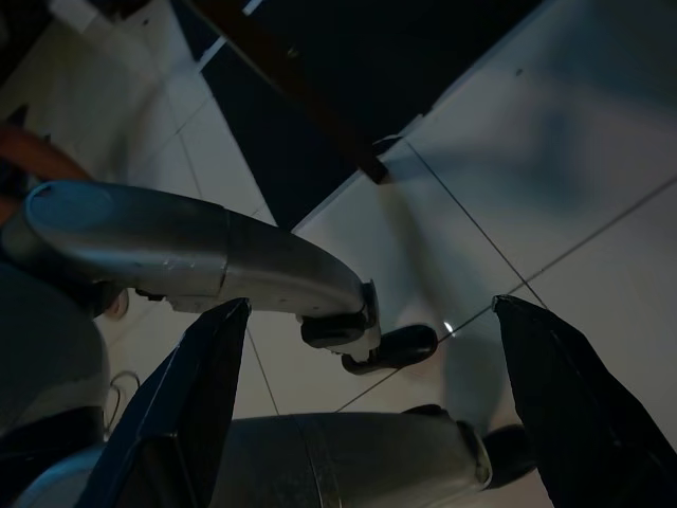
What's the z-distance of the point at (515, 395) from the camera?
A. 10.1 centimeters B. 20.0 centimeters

A.

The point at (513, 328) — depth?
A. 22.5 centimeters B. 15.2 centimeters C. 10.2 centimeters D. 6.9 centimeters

C.

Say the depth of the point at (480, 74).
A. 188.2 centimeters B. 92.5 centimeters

B.

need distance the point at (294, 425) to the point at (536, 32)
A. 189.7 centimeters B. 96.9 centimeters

B.

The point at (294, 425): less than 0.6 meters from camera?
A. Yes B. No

A.

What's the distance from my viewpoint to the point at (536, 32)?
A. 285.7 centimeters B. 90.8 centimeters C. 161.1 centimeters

B.

